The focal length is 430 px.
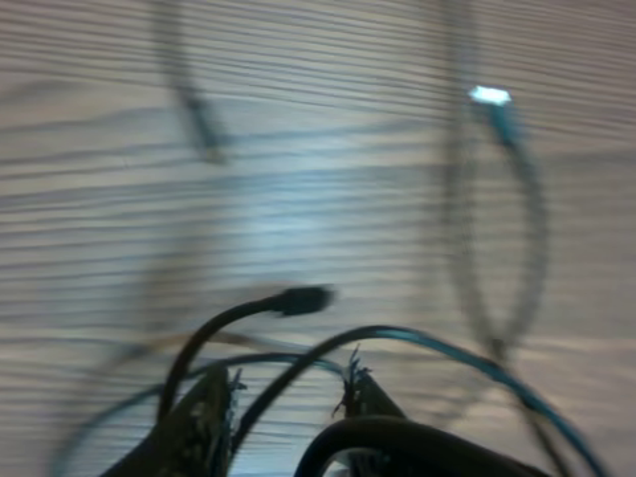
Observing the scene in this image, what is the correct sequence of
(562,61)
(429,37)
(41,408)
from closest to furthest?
(41,408) → (429,37) → (562,61)

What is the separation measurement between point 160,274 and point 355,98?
0.138m

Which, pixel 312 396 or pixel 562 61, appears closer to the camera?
pixel 312 396

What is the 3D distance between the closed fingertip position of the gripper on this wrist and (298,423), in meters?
0.147

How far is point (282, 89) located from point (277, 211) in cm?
6.4

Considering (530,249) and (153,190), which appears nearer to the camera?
(153,190)

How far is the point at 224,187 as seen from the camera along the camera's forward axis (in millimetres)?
218

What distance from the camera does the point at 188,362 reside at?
21.4cm

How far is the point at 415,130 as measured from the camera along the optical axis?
0.242 meters

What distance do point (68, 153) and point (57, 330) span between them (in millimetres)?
86

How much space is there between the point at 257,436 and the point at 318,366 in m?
0.048

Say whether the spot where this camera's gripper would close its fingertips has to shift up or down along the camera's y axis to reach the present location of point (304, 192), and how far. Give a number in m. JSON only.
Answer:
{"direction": "up", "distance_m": 0.058}

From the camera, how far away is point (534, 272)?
0.853 feet

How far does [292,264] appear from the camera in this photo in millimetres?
226

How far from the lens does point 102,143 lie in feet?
0.671

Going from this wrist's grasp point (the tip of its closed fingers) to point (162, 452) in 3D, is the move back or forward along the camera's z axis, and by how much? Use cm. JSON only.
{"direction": "back", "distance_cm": 3.7}

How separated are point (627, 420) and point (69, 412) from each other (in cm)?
32.2

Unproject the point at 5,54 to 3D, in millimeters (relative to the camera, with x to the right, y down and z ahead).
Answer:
(-148, -87, 194)

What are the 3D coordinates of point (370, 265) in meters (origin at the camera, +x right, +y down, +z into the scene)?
(0.028, 0.015, 0.236)

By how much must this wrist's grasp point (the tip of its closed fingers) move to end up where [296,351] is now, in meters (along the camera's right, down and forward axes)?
(-0.005, 0.026, 0.132)

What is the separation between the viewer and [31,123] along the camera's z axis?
0.197m

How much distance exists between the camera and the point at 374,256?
237 mm

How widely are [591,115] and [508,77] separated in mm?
60

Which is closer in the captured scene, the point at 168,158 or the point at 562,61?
the point at 168,158

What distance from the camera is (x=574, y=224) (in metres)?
0.266

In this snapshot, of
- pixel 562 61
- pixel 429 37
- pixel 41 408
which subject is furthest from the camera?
pixel 562 61

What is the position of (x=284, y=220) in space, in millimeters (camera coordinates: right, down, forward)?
(-18, -9, 225)
